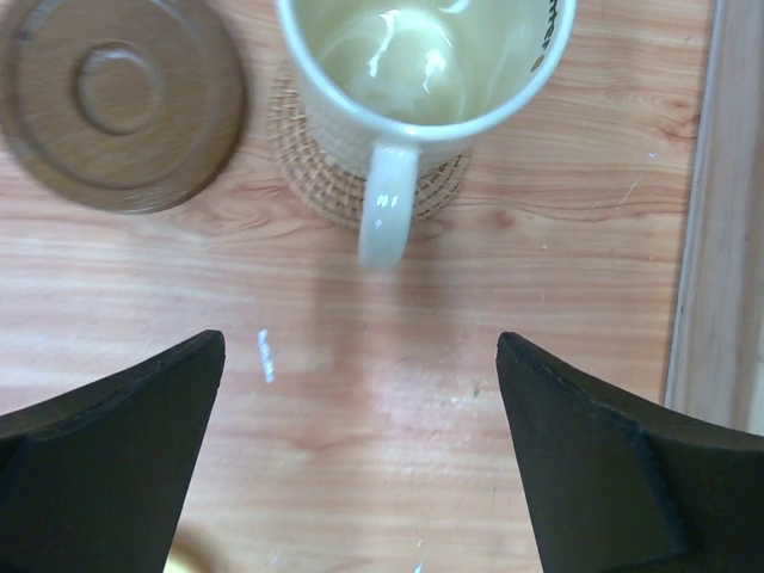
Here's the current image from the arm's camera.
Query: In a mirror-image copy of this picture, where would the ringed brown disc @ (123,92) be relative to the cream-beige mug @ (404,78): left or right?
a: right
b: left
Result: a
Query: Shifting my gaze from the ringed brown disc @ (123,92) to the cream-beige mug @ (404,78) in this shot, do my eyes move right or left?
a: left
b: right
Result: b
